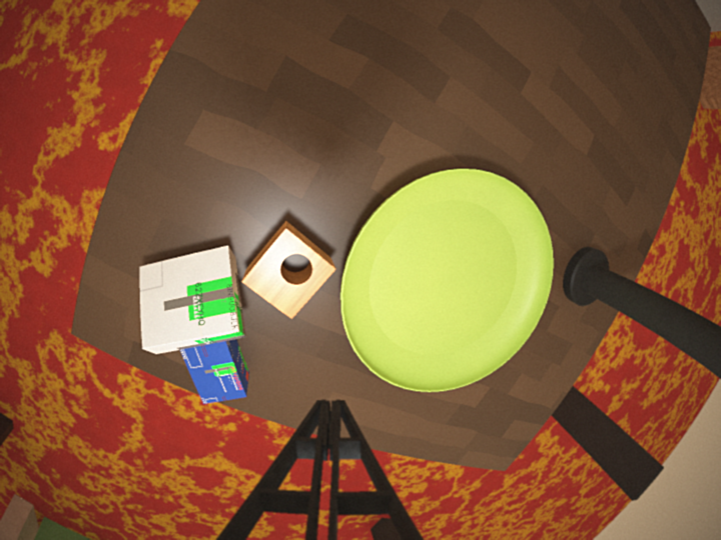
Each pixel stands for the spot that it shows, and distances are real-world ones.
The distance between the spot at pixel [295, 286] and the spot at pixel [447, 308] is 192 mm.
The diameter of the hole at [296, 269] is 32 mm.
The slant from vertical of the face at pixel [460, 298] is 90°.
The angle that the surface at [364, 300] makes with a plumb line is 70°.
